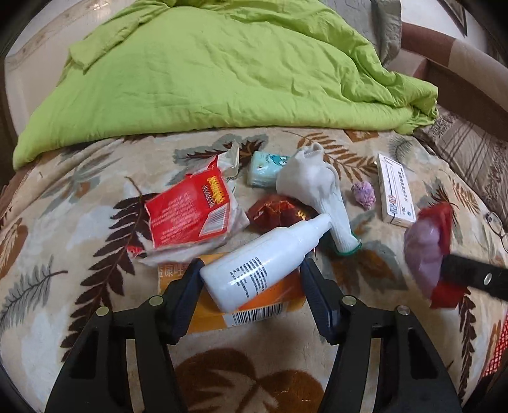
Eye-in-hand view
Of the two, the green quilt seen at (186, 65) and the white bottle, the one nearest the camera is the white bottle.
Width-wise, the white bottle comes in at 2.8 centimeters.
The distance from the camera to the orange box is 11.3 centimeters.
